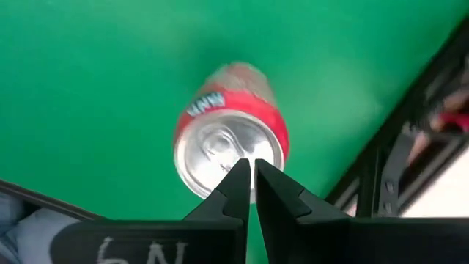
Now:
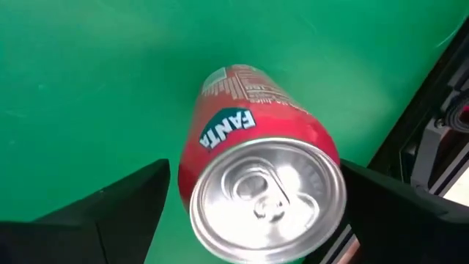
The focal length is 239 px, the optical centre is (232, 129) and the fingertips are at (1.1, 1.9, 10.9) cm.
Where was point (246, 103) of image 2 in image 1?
[223, 90]
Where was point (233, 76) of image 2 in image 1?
[229, 71]
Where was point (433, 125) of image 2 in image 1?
[408, 127]
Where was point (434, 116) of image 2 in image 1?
[410, 120]
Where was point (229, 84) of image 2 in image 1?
[223, 76]
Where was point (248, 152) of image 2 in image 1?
[219, 122]
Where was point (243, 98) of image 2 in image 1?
[223, 87]
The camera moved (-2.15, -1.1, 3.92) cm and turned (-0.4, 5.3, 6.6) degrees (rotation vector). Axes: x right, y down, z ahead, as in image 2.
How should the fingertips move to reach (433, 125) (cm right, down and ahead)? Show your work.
Match in image 1: (408, 127)
Lens distortion: small
Corrected for the turn = (408, 127) rotated by (0.4, -5.3, -6.6) degrees = (375, 108)
Disparity in x = 375 - 433 = -58 px
Pixels from centre = 375 - 232 = 143 px
Depth = (focal length * move right - pixels from centre * move ahead) / disparity = (239 * (-2.15) - 143 * 3.92) / (-58) = (-513.85 - 560.56) / (-58) = -1074.41 / (-58) = 18.5 cm
Right of the camera ~ 15.8 cm
Down from the camera ~ -0.4 cm
Offset = (right, down, depth) - fingertips = (15.8, -0.4, 18.5) - (1.1, 1.9, 10.9) = (14.7, -2.3, 7.6) cm
Between the fingers? no
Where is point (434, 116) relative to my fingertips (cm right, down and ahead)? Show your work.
Match in image 1: (410, 120)
Lens distortion: small
Corrected for the turn = (410, 120) rotated by (0.4, -5.3, -6.6) degrees = (376, 101)
Disparity in x = 376 - 434 = -58 px
Pixels from centre = 376 - 232 = 144 px
Depth = (focal length * move right - pixels from centre * move ahead) / disparity = (239 * (-2.15) - 144 * 3.92) / (-58) = (-513.85 - 564.48) / (-58) = -1078.33 / (-58) = 18.6 cm
Right of the camera ~ 16.0 cm
Down from the camera ~ -1.0 cm
Offset = (right, down, depth) - fingertips = (16.0, -1.0, 18.6) - (1.1, 1.9, 10.9) = (14.9, -2.9, 7.7) cm
Between the fingers? no
